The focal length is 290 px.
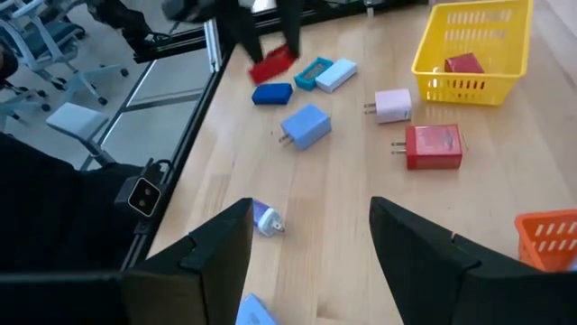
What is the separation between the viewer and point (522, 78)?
365 millimetres

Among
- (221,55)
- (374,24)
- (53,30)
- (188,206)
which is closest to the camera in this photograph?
(188,206)

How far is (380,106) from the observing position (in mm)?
374

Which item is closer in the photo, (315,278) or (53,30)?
(315,278)

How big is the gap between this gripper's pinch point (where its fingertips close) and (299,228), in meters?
0.235

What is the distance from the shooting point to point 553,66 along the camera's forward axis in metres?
0.362

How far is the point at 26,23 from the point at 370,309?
3.314 meters

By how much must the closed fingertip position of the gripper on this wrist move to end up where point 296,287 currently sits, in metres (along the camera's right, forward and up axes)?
(-0.002, 0.189, -0.111)

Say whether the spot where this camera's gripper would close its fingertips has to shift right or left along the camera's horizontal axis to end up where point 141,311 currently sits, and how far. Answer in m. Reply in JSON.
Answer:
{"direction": "left", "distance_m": 0.031}

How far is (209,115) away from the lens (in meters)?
0.525

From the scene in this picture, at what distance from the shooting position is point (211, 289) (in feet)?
0.211

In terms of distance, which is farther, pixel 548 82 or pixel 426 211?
pixel 548 82

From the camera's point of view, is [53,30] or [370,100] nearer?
[370,100]

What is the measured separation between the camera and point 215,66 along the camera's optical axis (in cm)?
60.8

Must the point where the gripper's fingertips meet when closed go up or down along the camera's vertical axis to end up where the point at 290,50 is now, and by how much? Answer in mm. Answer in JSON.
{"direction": "up", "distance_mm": 116}

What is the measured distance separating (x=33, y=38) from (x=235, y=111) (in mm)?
2869

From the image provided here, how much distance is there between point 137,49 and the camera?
2.406ft

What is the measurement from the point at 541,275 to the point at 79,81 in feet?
11.324

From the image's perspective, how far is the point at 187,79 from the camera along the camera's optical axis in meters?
2.315

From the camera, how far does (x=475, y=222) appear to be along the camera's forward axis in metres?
0.282

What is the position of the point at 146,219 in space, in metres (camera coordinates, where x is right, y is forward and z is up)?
(-0.192, 0.397, -0.080)

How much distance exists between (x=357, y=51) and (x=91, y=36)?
435.3 centimetres

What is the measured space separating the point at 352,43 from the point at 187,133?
331 mm

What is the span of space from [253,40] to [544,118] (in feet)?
1.081

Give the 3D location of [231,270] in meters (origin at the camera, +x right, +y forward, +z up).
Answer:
(-0.015, 0.077, -0.029)

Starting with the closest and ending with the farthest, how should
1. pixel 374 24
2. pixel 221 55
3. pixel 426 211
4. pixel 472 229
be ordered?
pixel 472 229, pixel 426 211, pixel 374 24, pixel 221 55

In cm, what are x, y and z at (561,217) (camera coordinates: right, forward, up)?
(20.2, 21.4, -4.2)
